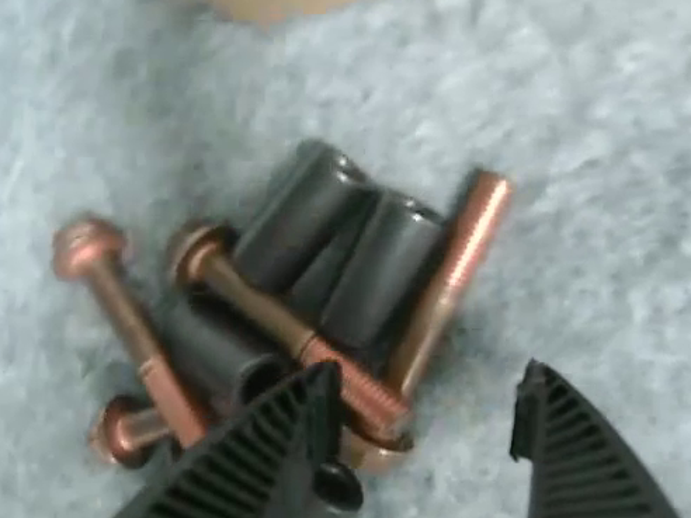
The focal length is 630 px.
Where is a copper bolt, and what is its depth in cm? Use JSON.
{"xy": [197, 254], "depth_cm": 16.2}
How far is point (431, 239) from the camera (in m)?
0.144
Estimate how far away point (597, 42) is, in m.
0.132
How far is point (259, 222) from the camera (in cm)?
15.1
